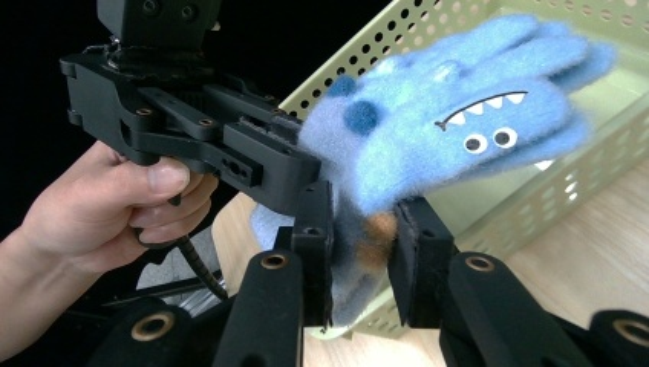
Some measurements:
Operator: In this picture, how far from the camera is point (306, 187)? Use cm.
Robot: Close to 11 cm.
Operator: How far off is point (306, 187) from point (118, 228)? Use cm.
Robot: About 13 cm apart.
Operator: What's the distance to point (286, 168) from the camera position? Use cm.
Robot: The depth is 11 cm.
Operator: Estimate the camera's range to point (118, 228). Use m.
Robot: 0.18 m.
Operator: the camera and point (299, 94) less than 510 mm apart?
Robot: Yes
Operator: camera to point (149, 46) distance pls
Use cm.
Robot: 17 cm.
